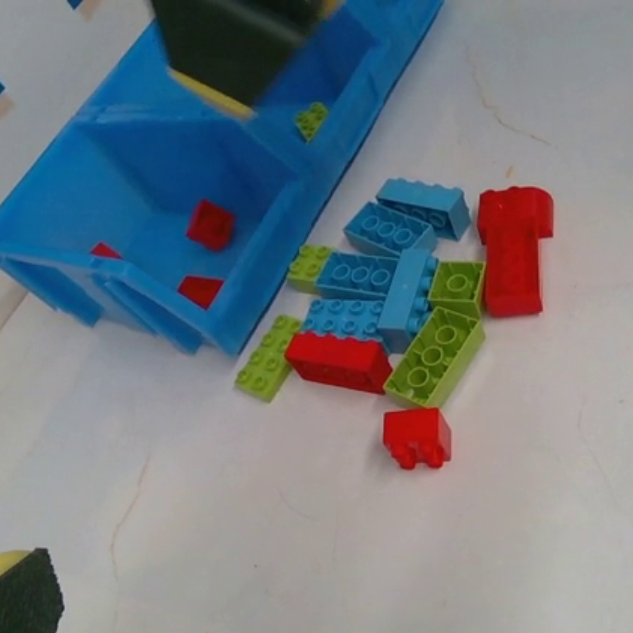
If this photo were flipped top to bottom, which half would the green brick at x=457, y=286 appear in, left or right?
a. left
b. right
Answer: b.
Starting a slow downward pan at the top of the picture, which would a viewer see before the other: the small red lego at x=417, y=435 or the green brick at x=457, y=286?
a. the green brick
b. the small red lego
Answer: a.
